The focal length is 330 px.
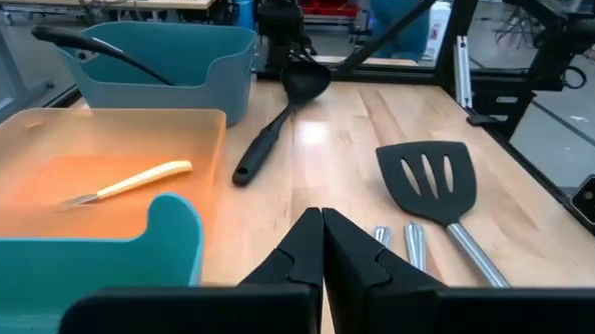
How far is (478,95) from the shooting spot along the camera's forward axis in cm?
73.5

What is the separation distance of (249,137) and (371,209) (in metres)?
0.223

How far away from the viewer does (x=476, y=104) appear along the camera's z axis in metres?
0.745

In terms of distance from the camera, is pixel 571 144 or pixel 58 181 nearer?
pixel 58 181

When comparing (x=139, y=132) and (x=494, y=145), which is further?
(x=494, y=145)

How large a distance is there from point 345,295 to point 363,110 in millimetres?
561

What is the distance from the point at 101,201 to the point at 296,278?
38.0 centimetres

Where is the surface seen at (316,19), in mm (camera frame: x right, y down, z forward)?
(221, -1758, 3875)

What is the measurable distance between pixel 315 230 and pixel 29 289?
0.272 meters

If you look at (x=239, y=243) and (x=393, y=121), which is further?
(x=393, y=121)

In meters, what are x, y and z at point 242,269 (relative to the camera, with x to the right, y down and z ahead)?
(-0.051, 0.097, 0.304)

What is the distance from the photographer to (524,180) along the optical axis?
449 mm

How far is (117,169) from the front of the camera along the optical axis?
42.0 centimetres

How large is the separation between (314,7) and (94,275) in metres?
4.069

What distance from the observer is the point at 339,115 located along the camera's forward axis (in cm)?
58.2

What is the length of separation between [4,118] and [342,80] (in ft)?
8.879

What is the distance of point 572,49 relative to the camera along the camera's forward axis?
2.251 ft

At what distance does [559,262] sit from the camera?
1.089ft

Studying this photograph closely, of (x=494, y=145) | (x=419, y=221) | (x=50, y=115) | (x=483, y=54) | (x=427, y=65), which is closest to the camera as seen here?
(x=419, y=221)

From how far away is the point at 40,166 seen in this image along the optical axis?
16.30 inches

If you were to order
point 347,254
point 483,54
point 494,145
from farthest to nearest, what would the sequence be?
point 483,54, point 494,145, point 347,254

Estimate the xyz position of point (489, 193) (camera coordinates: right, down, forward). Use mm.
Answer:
(247, 34, 419)

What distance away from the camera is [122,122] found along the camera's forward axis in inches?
16.78
